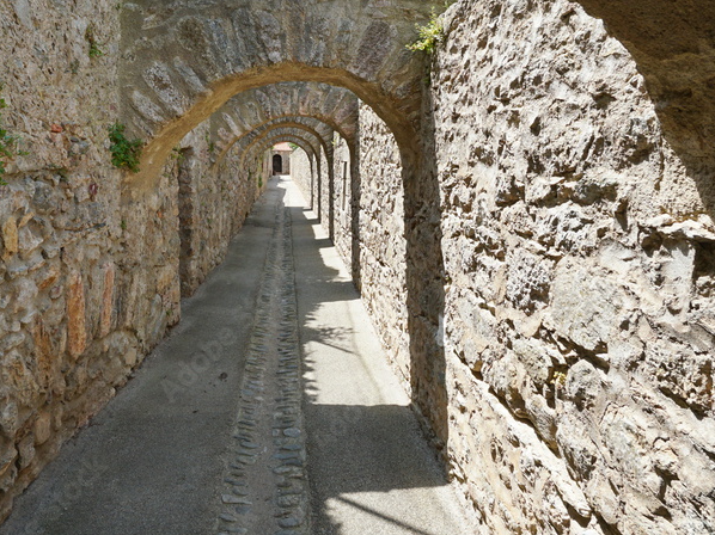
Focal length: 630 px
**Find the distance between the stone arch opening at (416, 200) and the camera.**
About 416.0 centimeters.

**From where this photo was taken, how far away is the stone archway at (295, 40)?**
About 413.7 centimeters.

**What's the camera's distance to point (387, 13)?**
About 413.4 centimeters.

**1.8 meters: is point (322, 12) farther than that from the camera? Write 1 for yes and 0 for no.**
1

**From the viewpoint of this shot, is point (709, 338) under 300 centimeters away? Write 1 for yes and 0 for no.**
1

